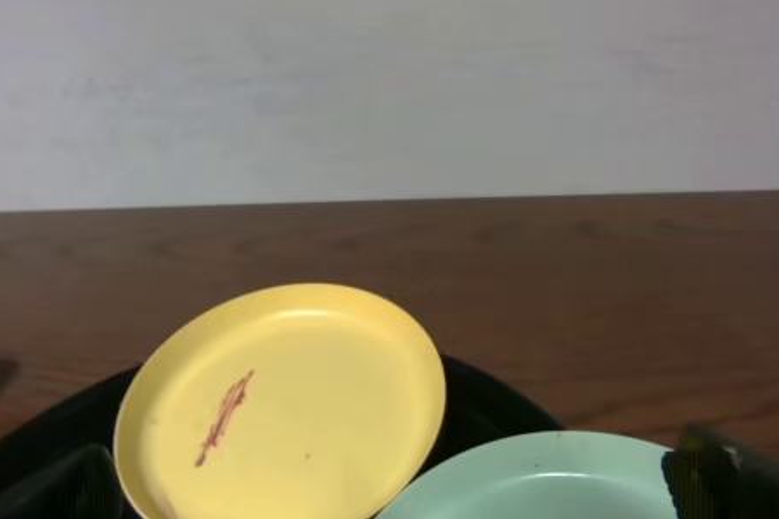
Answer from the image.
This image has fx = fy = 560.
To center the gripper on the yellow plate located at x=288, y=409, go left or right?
Left.

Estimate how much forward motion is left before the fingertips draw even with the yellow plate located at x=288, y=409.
~205 millimeters.

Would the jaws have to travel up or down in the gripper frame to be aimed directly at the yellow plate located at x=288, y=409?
Down.

